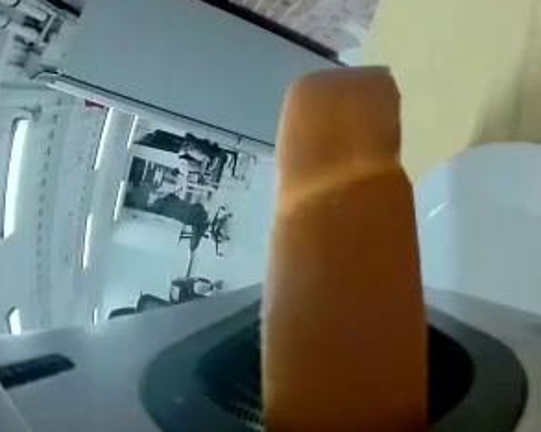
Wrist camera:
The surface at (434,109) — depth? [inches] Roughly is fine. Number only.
6
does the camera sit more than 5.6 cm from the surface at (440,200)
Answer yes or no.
Yes
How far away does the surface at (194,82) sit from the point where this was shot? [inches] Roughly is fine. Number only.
45
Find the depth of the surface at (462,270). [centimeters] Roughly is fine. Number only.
12
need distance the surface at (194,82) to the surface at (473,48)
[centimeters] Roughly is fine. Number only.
121
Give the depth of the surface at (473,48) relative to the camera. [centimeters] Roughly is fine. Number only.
13
